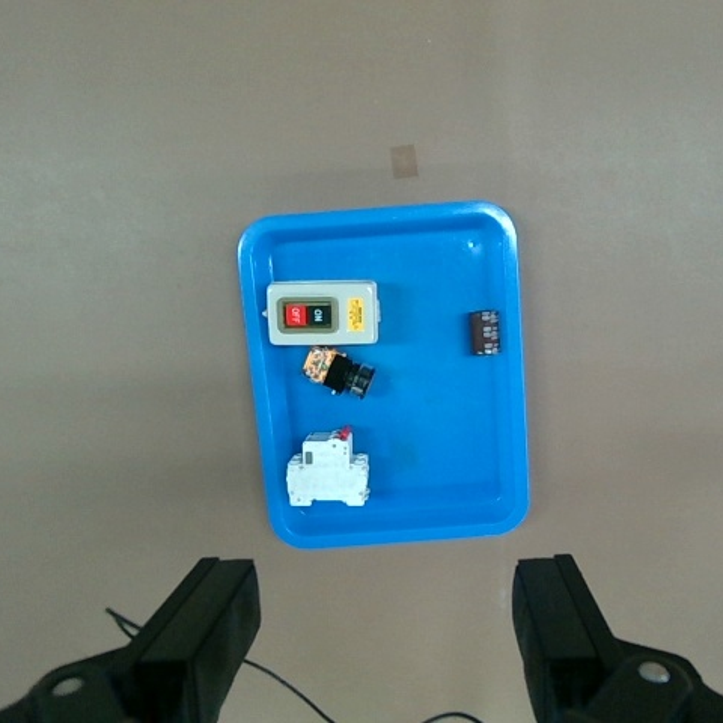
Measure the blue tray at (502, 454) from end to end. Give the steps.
True size ≈ 33.6 cm
Opposite edges: (374, 208), (398, 543)
Size in pixels = √((398 − 374)² + (543 − 208)²) = 336 px
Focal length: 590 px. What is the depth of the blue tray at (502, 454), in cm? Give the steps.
Depth = focal length × true size ÷ size in pixels = 590 × 33.6 ÷ 336 = 59.0 cm
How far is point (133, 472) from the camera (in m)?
0.611
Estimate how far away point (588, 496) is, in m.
0.625
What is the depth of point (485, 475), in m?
0.620
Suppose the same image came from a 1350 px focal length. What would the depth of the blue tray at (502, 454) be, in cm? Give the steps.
Depth = focal length × true size ÷ size in pixels = 1350 × 33.6 ÷ 336 = 135.0 cm
